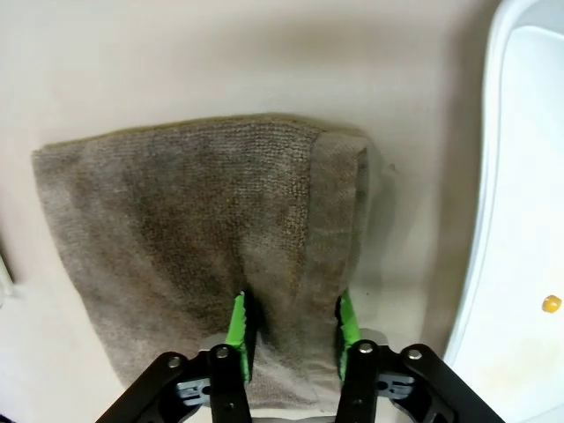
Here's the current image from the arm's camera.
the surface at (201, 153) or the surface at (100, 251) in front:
the surface at (201, 153)
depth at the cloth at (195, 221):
13.1 cm
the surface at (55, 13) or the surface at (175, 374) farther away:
the surface at (55, 13)
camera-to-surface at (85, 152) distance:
12.8 cm
